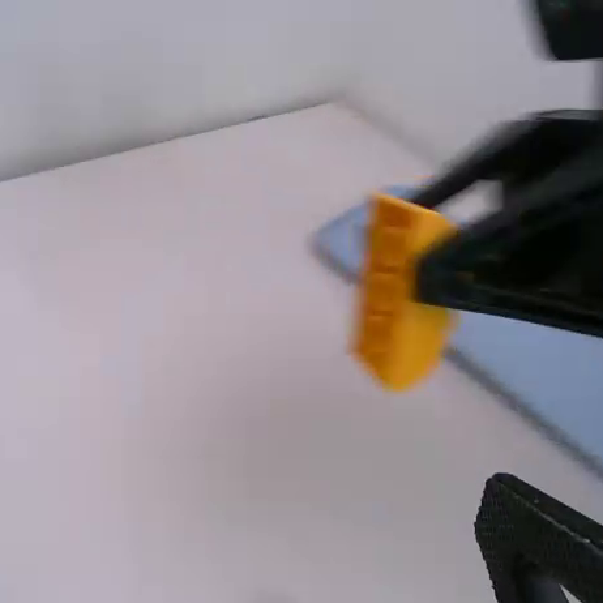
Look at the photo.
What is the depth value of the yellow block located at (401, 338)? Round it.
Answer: I'd say 7 in.
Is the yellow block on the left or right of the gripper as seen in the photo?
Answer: Right!
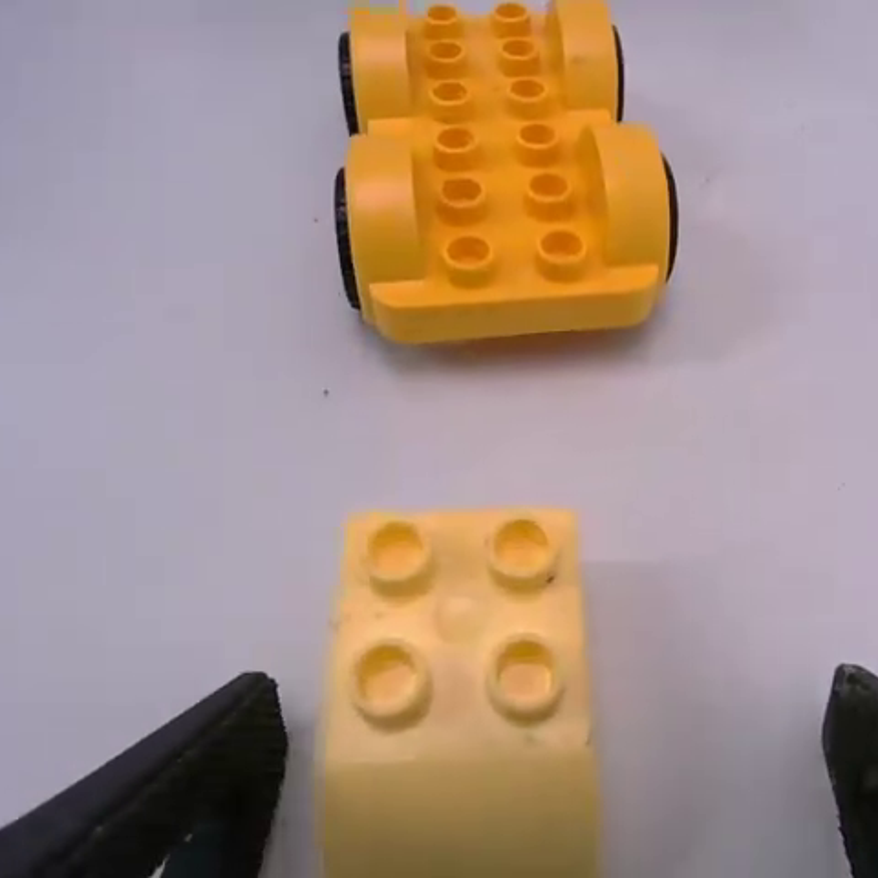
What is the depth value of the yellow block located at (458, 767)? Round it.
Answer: I'd say 3 in.
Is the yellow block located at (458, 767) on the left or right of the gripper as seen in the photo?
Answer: Left!
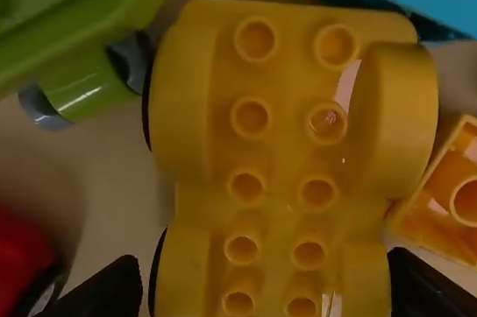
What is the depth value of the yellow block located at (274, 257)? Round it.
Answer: I'd say 3 in.
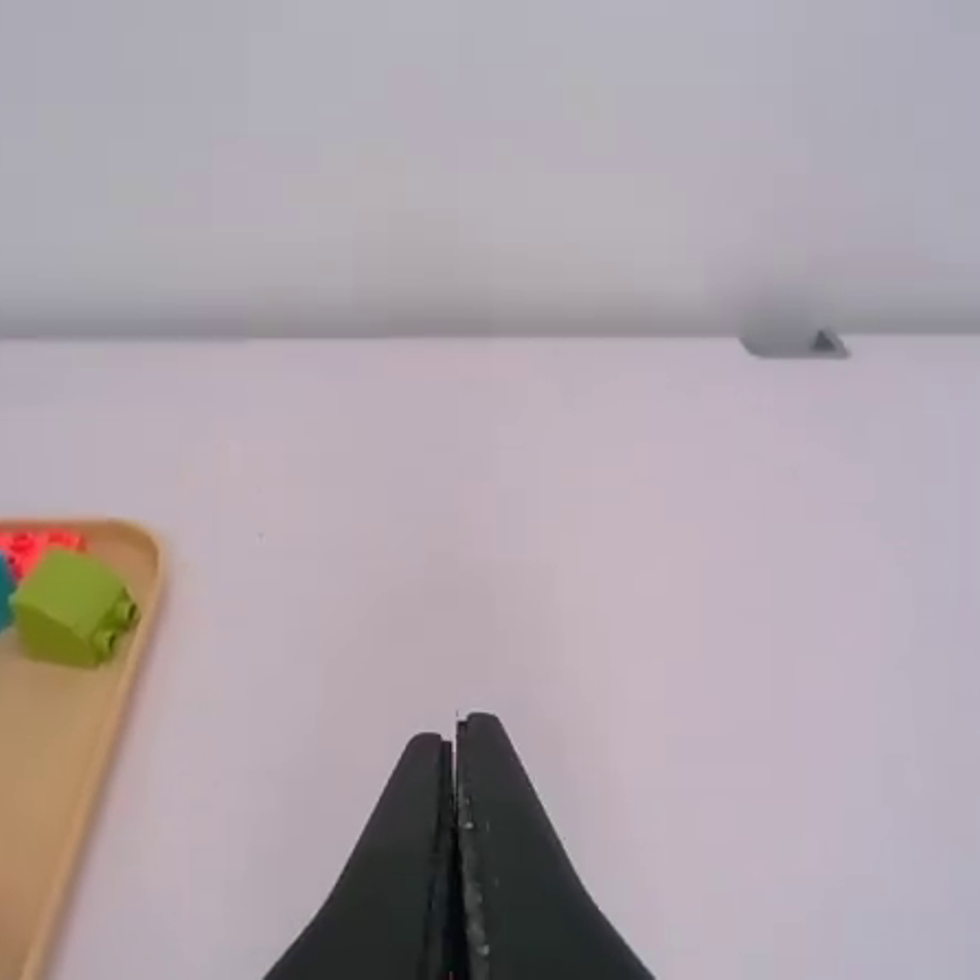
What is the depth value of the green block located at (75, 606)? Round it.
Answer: I'd say 13 in.
